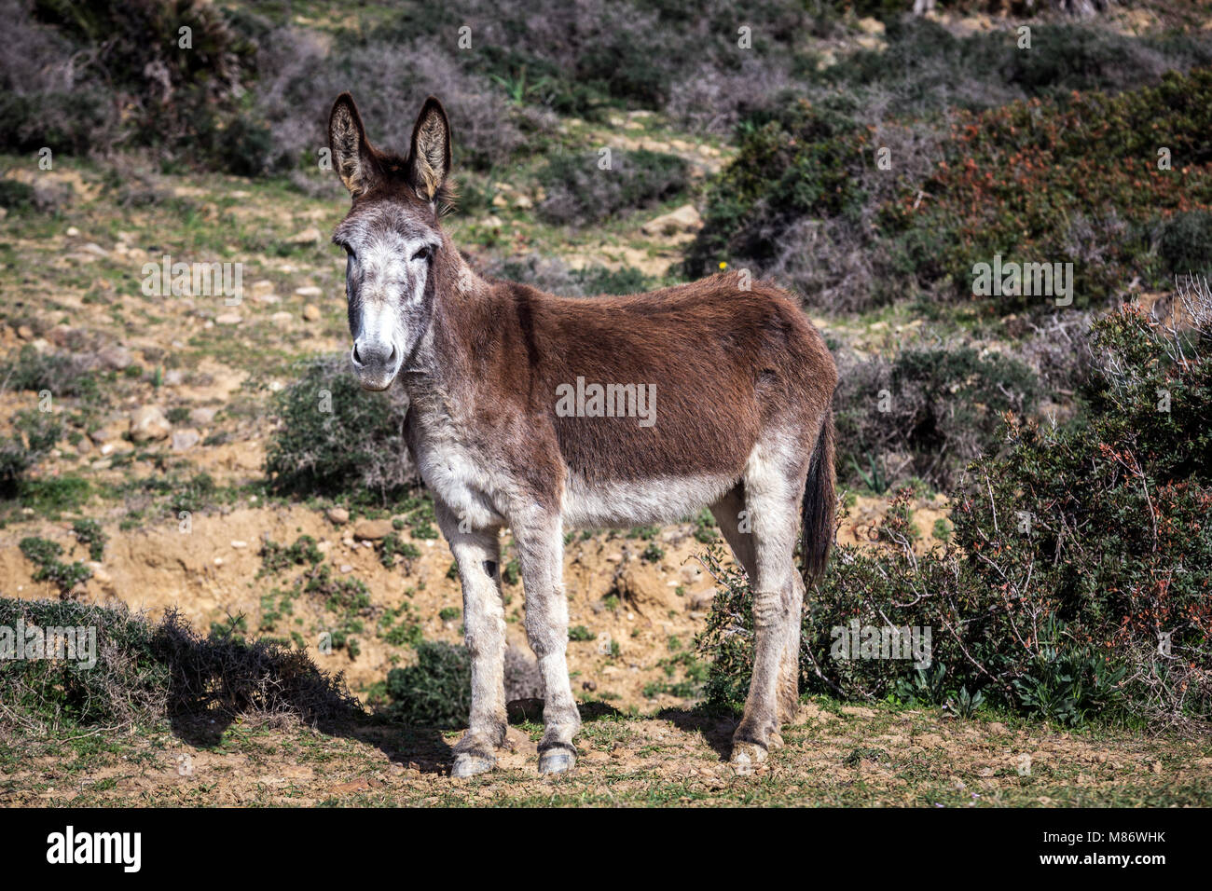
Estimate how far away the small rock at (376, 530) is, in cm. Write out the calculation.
Opposite edges: (353, 530), (394, 530)
True span ≈ 36.3 cm
Span in pixels = 394 - 353 = 41 px
Focal length ≈ 1040 px
Depth = focal length * true span / span in pixels = 1040 * 36.3 / 41 = 920.8 cm
